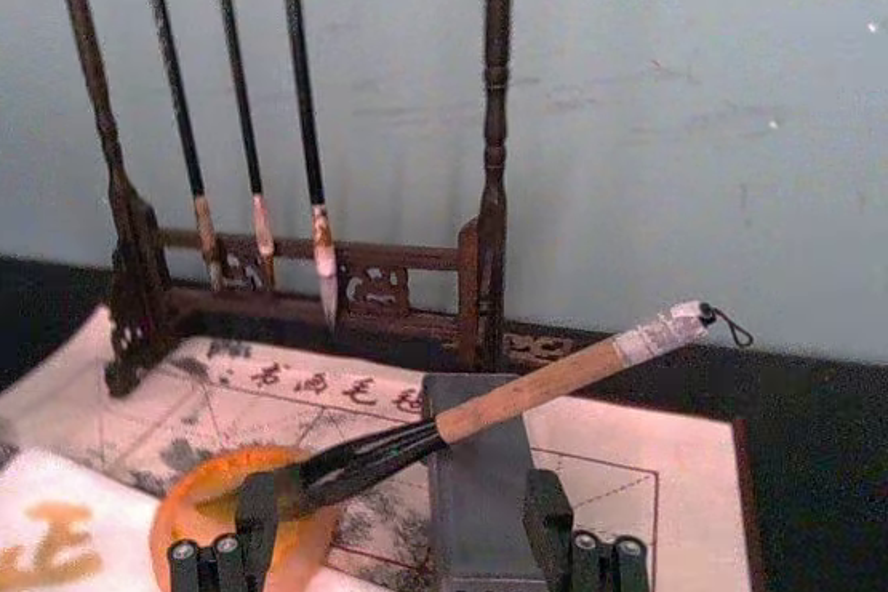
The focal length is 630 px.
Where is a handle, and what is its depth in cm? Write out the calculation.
Location: (687, 322)
Opposite edges: (440, 434), (708, 313)
Apparent size = √((708 - 440)² + (434 - 313)²) = 294 px
True size ≈ 11.5 cm
Depth = focal length · true size / apparent size = 630 · 11.5 / 294 = 24.6 cm
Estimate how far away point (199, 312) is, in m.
0.543
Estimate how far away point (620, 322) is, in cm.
47.0
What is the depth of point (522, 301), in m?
0.495
